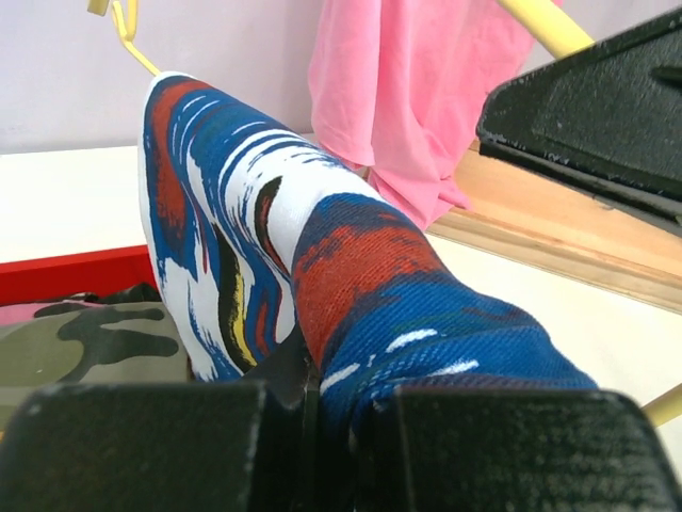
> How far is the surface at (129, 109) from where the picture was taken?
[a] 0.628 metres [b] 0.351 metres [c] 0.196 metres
[a]
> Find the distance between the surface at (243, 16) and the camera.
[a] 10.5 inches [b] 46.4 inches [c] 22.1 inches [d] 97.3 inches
[c]
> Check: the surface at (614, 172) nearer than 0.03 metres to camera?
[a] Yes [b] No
[b]
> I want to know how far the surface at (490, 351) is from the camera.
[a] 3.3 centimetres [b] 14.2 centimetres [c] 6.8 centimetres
[c]
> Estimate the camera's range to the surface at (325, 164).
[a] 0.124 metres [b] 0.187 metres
[a]
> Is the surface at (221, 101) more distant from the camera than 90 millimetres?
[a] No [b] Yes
[b]
